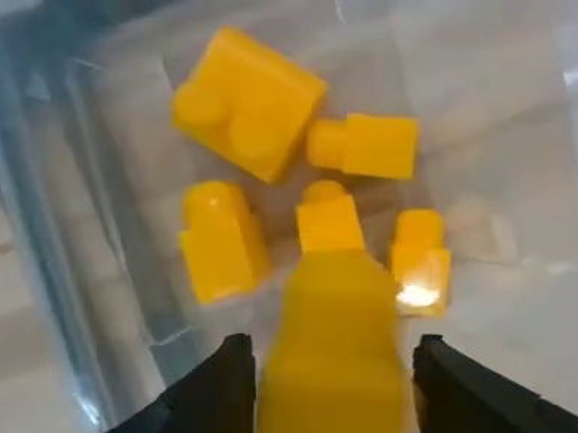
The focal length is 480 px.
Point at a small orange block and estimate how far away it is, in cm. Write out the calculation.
Location: (422, 259)
Edge pixels: (420, 210), (420, 314)
Size in the image = 314 - 210 = 104 px
Physical size ≈ 5.9 cm
Distance from the camera = focal length * physical size / size in the image = 480 * 5.9 / 104 = 27.2 cm
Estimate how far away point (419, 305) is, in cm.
26.7
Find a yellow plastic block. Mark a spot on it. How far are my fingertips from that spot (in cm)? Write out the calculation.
Where the fingertips would meet: pixel (336, 356), depth ≈ 11.0 cm
Yellow plastic block: pixel (249, 97), depth ≈ 24.4 cm
Forward = object depth - fingertip depth = 24.4 - 11.0 = 13.4 cm
Right of the fingertips ≈ -3.1 cm
Down from the fingertips ≈ -10.8 cm
Distance = sqrt(forward^2 + right^2 + down^2) = sqrt(13.4^2 + (-3.1)^2 + (-10.8)^2) = 17.5 cm
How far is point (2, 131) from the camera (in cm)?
29.1
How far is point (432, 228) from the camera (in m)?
0.271
